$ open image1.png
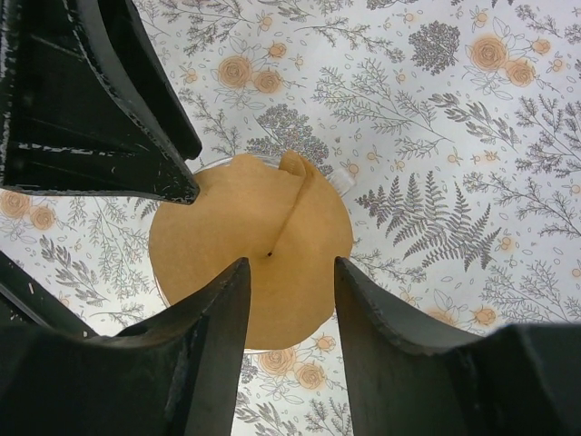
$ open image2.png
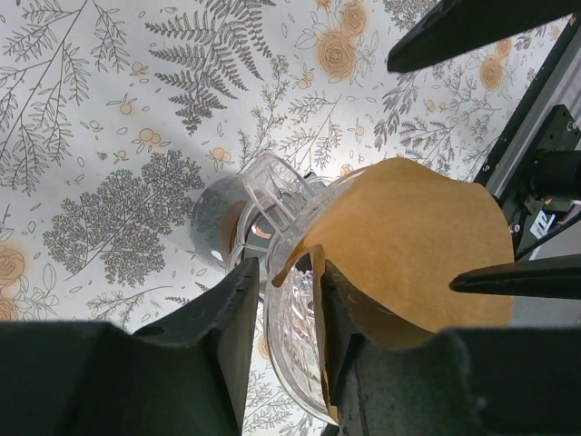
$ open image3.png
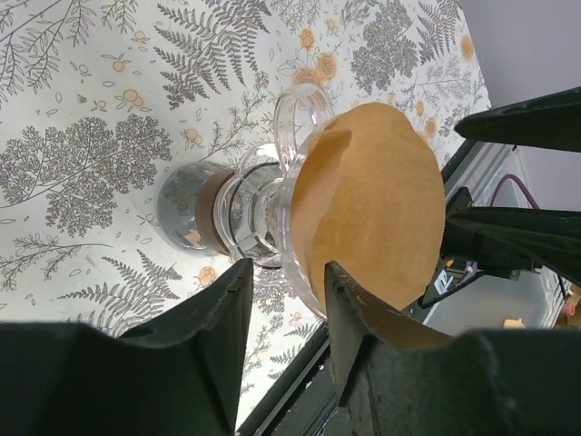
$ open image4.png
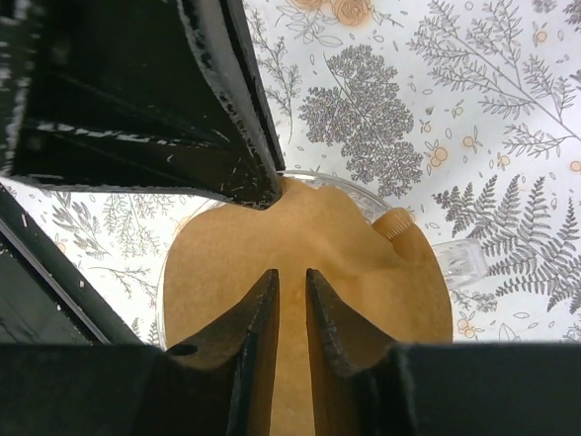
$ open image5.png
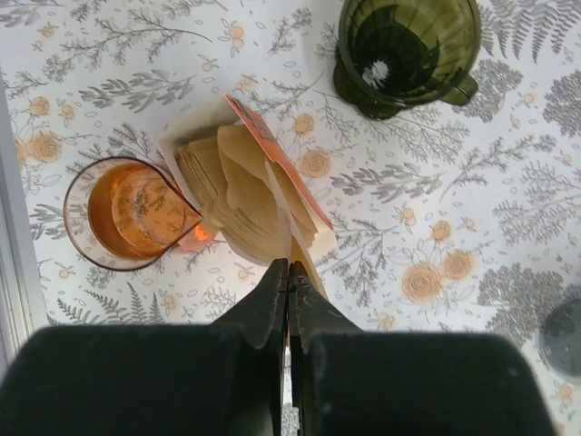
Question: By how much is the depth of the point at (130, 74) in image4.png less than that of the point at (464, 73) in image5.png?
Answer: 178 millimetres.

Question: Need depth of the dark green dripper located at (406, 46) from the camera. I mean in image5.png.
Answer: 312 millimetres.

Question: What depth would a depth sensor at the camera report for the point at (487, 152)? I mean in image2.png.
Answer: 446 millimetres.

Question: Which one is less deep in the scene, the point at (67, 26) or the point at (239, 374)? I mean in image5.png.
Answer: The point at (239, 374).

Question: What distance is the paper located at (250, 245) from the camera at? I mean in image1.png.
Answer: 190 millimetres.

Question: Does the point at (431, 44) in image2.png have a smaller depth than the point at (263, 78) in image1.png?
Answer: Yes.

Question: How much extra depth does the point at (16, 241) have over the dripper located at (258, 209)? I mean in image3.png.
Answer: 43 millimetres.

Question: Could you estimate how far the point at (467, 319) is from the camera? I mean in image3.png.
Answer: 651 millimetres.

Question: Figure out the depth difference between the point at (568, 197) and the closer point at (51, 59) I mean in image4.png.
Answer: 240 millimetres.

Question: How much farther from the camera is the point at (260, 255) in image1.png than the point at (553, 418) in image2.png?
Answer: 164 millimetres.

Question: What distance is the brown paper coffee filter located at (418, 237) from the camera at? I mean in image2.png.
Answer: 153 millimetres.

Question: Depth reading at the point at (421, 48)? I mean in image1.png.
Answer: 402 millimetres.

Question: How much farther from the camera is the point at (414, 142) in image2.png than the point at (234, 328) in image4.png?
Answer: 310 millimetres.

